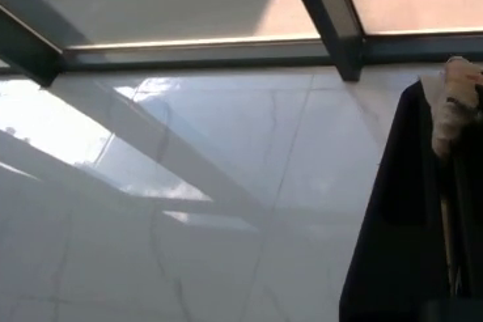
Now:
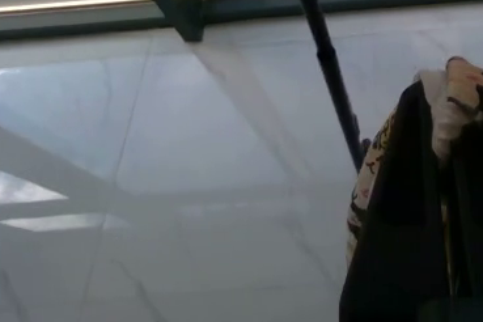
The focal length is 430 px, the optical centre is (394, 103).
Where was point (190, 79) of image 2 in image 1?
[346, 115]
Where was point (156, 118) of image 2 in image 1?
[313, 150]
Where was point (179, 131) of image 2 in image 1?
[333, 165]
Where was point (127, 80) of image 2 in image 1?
[290, 111]
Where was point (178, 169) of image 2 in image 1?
[330, 203]
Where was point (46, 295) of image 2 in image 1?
[210, 305]
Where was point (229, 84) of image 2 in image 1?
[382, 124]
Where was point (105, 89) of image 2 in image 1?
[271, 118]
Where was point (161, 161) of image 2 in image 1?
[315, 193]
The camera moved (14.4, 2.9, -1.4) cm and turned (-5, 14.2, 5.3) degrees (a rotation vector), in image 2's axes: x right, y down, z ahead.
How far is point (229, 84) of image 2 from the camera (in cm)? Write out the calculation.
Same point in image 1: (382, 124)
Lens distortion: small
Without the rotation = (382, 124) rotated by (5, -14.2, -5.3) degrees = (273, 93)
Shift in x = 273 - 229 = 44 px
Pixels from centre = 273 - 394 = -121 px
Depth = (focal length * move right - pixels from centre * move ahead) / shift = (430 * 14.4 - (-121) * (-1.4)) / 44 = (6192 - 169.4) / 44 = 6022.6 / 44 = 136.9 cm
